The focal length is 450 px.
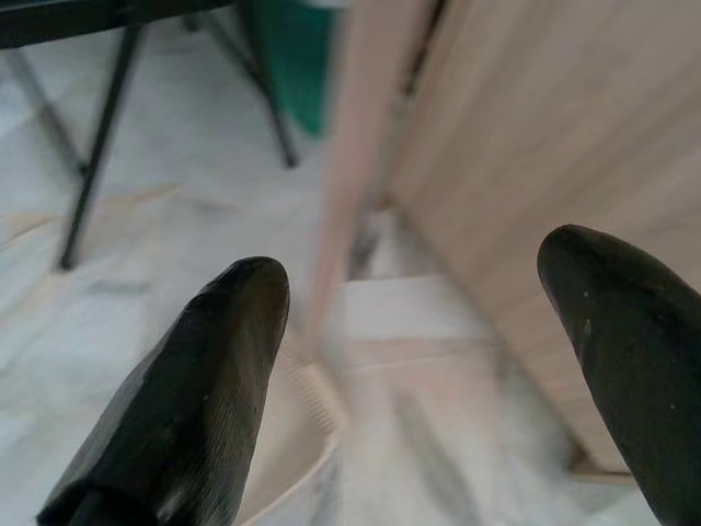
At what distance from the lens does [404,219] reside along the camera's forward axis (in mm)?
893

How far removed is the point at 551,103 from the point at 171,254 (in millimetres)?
633

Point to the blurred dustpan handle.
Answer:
(357, 163)

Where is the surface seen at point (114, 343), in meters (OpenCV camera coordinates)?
(-0.377, 0.136, 0.693)

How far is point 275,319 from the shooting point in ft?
0.298

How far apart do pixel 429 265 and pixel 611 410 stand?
2.608 ft

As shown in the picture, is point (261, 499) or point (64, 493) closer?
point (64, 493)

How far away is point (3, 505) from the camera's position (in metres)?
0.587

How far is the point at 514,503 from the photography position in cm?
72.0

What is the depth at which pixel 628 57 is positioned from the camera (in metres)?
0.373

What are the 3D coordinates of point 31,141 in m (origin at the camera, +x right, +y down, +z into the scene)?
(-0.594, -0.213, 0.810)

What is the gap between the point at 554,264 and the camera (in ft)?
0.312

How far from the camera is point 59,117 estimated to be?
2.740 feet

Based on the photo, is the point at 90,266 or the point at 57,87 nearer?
the point at 90,266

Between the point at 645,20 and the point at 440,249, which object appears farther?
the point at 440,249

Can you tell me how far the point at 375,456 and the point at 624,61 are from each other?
2.002 feet

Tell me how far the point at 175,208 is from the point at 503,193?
57.0 centimetres

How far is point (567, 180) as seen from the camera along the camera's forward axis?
0.483 metres
